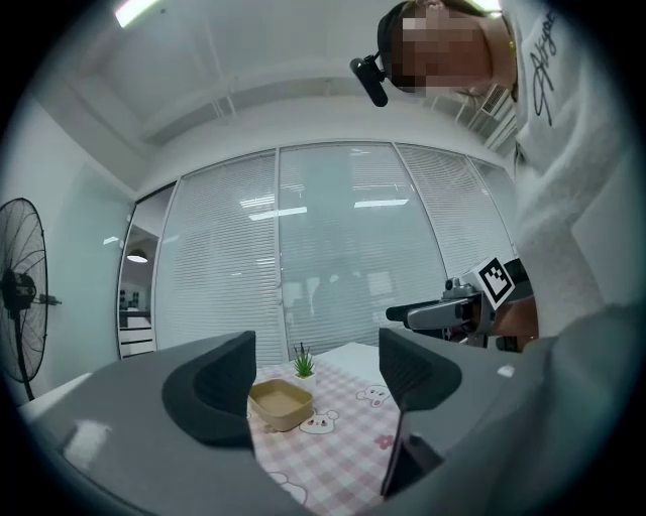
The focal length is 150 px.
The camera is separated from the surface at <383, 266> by 906 mm.
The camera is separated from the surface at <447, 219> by 1016 mm.
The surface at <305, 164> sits 1145 mm from the camera.
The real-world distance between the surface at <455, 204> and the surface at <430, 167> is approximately 437 mm.
